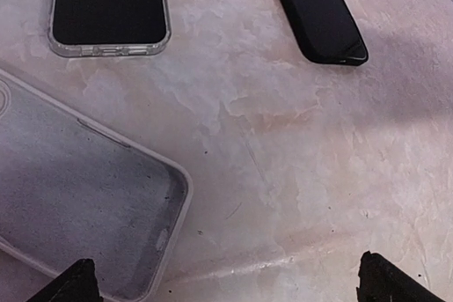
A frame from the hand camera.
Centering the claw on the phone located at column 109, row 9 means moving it 7 cm left and 7 cm up.
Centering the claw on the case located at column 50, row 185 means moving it 9 cm left and 0 cm up.
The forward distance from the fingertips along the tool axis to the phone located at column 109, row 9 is 12 cm.
